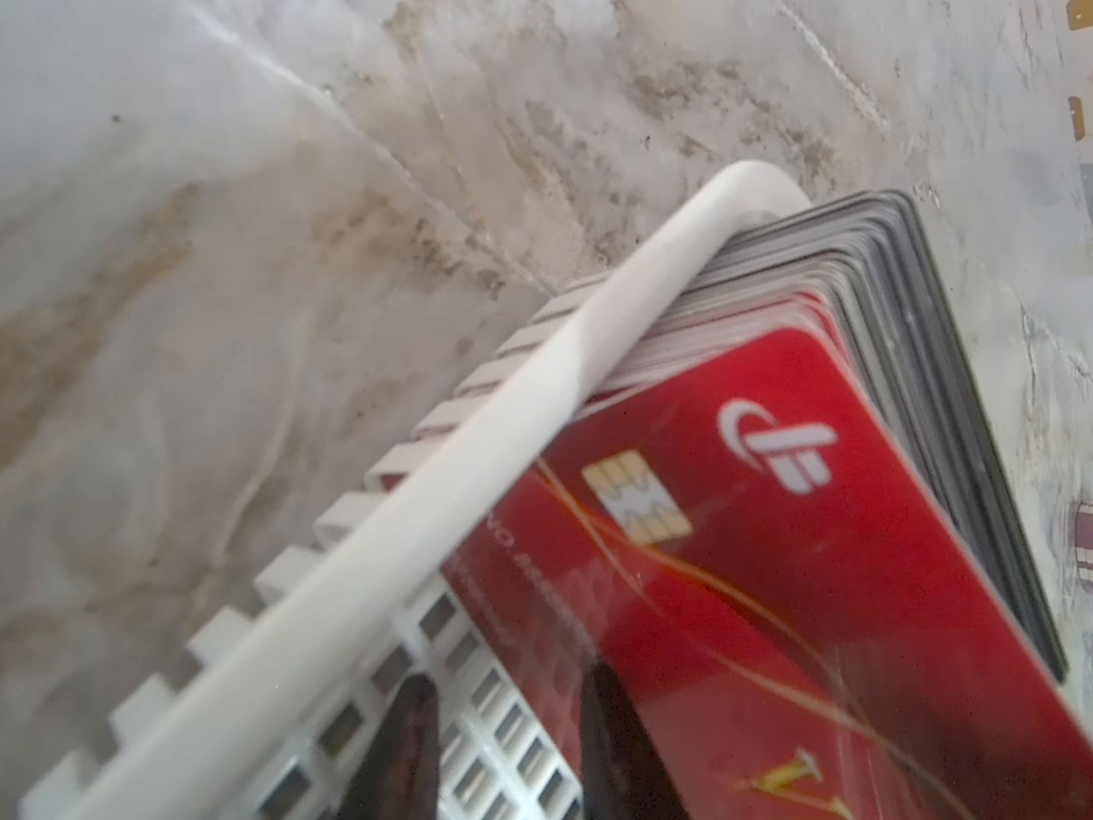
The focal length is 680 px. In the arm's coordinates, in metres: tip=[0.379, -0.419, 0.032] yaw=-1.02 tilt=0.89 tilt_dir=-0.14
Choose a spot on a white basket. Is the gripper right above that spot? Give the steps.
White basket: pixel (497, 429)
Going straight down, the gripper lands at: (467, 688)
Error right in the picture ≈ -0.024 m, ignoring height (the point only appears right of the landing spot because of the viewpoint)
Error up in the picture ≈ 0.036 m
Picture right, in the arm's axes = (cos(yaw), sin(yaw)) = (cos(-1.02), sin(-1.02)) = (0.523, -0.852)
Picture up, in the arm's axes = (-sin(yaw), cos(yaw)) = (0.852, 0.523)
Move = error right × picture right + error up × picture up = -0.024 × (0.523, -0.852) + 0.036 × (0.852, 0.523) = (0.018, 0.039) m
New position = tip + move = (0.379, -0.419) + (0.018, 0.039) = (0.397, -0.380) m
Distance to move = √(0.018² + 0.039²) = 0.043 m
Lined up (within 0.02 m)? 0.043 ≥ 0.02, so no
